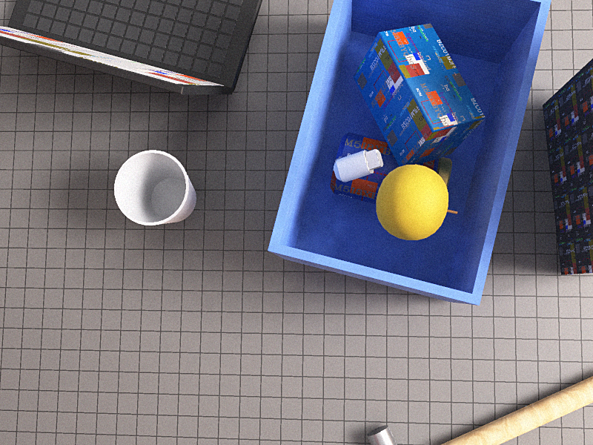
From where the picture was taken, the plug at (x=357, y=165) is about 67.6 centimeters away.
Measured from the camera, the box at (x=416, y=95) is 63.3 centimeters away.
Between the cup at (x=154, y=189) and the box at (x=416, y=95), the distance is 34.2 centimeters.
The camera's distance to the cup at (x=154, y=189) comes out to 78.9 centimeters.
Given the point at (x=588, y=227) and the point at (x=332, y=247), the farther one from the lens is the point at (x=332, y=247).
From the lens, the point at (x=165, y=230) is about 78.7 centimeters away.
